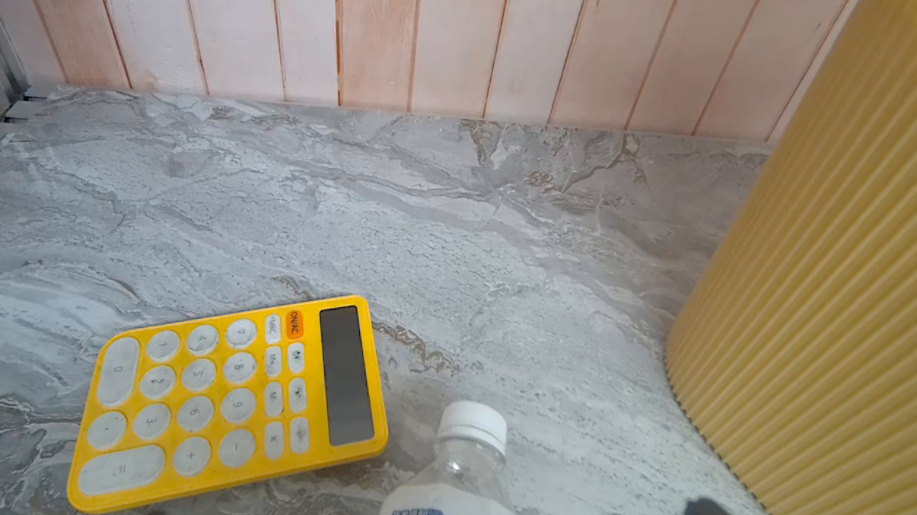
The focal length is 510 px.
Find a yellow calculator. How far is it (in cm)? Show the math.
Pixel: (247, 395)
Endpoints: (80, 427), (379, 377)
Size in pixels = √((379 − 80)² + (427 − 377)²) = 303 px
Actual size ≈ 13.8 cm
Distance = focal length × actual size ÷ size in pixels = 510 × 13.8 ÷ 303 = 23.2 cm
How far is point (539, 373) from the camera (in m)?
0.287
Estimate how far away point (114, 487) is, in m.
0.218
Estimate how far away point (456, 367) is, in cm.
28.4
